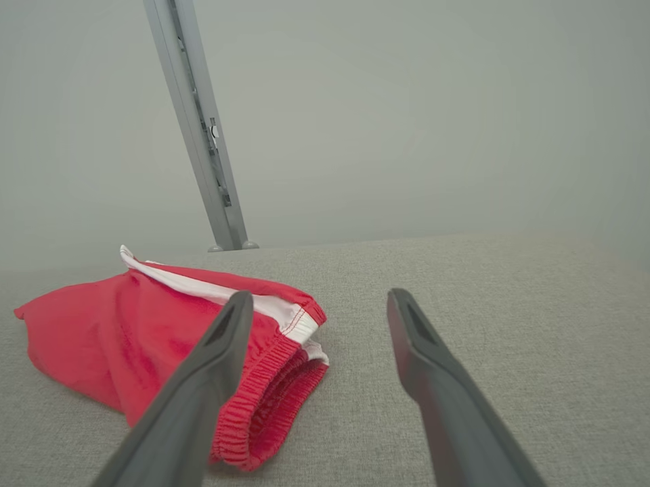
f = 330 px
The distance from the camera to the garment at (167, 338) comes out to 23 centimeters.
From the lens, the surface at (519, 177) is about 66 centimeters away.
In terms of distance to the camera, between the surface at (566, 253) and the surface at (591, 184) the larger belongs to the surface at (591, 184).
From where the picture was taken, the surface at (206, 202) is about 72 centimeters away.
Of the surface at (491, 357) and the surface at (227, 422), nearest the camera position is the surface at (227, 422).
